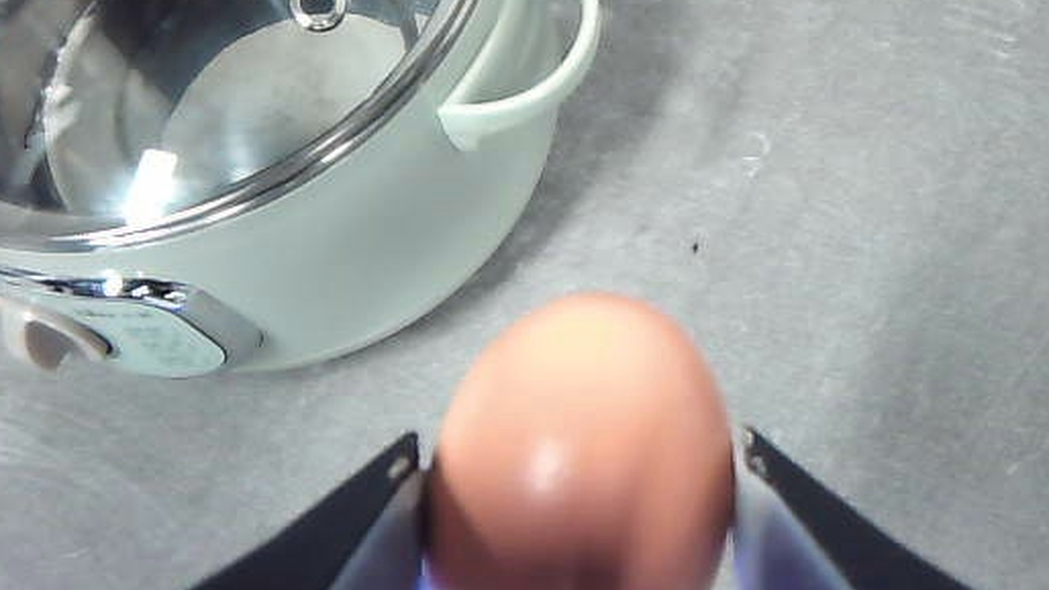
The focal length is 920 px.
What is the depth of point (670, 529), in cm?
11.0
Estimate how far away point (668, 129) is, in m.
0.42
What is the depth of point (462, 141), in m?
0.30
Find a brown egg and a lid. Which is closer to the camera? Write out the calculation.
Brown egg: at (578, 484), depth ≈ 10.8 cm
Lid: at (152, 41), depth ≈ 43.2 cm
Compare the depths: 10.8 < 43.2
Closer to the camera: brown egg
